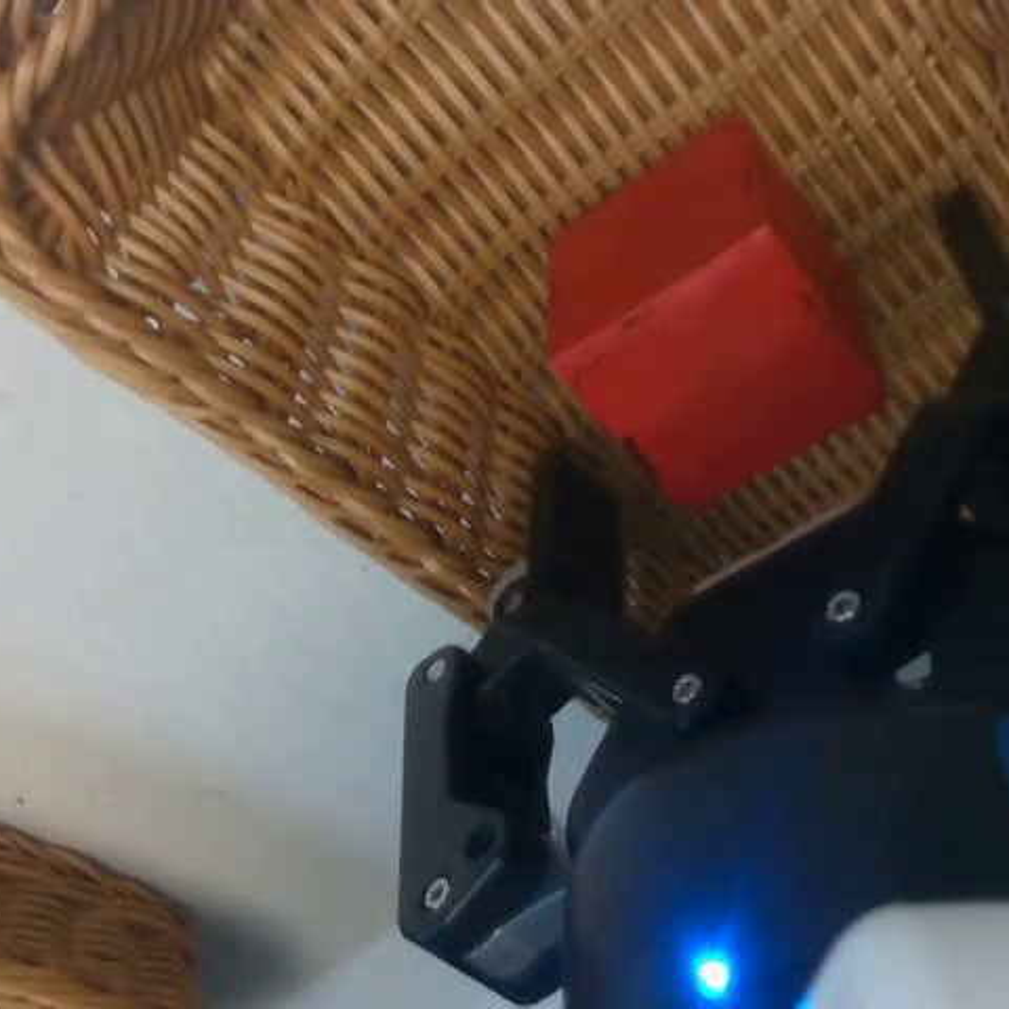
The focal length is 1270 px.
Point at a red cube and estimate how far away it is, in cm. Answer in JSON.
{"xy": [709, 333], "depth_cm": 23.1}
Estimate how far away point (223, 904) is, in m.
0.467
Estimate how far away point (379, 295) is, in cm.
27.7
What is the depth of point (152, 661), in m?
0.377
